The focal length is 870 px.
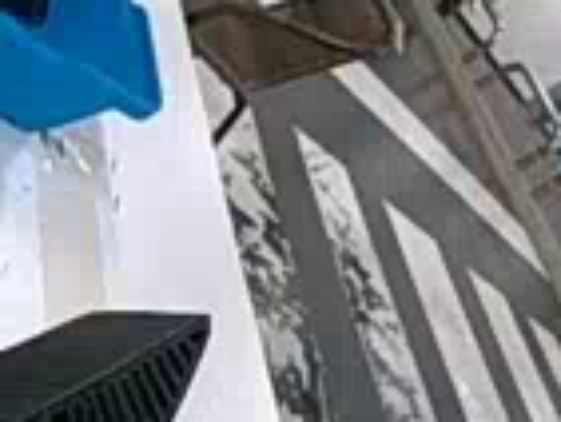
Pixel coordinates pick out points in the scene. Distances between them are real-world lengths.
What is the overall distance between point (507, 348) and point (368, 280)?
1598mm

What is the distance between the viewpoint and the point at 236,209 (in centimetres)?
270.9

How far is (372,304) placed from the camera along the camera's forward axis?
3243 millimetres

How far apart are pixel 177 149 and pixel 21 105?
0.208 meters

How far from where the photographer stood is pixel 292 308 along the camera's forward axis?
2683 millimetres

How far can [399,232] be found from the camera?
4.044 meters

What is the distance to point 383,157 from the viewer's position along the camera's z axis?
14.857 feet

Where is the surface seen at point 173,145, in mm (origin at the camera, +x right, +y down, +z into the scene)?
(-83, -55, 750)

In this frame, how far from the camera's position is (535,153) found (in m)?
7.135

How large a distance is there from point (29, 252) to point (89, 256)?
0.049 m

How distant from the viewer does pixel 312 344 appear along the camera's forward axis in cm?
265.3

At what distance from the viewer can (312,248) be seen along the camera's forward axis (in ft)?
9.967

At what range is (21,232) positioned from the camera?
53.7 centimetres

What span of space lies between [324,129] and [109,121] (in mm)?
3238

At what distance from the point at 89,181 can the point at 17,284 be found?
12.1cm

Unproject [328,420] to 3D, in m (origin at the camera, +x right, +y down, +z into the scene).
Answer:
(0.143, 0.566, 2.481)

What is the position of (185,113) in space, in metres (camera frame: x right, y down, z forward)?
(-0.080, -0.088, 0.807)

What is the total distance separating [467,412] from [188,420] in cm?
310.3
